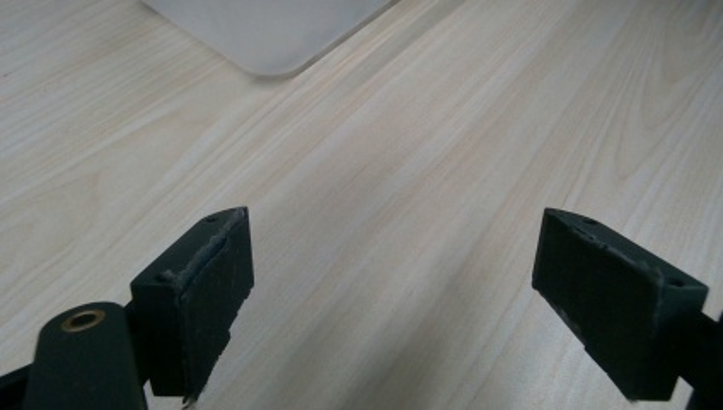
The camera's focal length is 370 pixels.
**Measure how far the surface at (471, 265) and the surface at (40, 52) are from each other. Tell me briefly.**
About 24.9 centimeters apart.

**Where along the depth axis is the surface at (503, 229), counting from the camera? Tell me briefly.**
The depth is 15.4 centimeters.

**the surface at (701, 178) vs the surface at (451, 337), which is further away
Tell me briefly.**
The surface at (701, 178), I'd say.

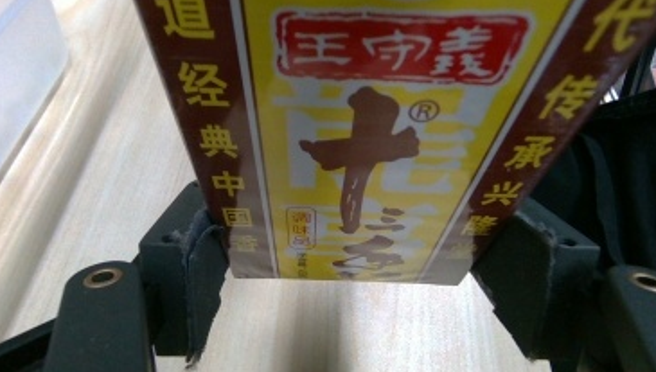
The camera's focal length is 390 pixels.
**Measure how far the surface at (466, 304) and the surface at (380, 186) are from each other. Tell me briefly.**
About 11.5 centimeters apart.

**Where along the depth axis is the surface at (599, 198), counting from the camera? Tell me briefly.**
The depth is 28.9 centimeters.

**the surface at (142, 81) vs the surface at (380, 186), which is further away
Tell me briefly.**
The surface at (142, 81), I'd say.

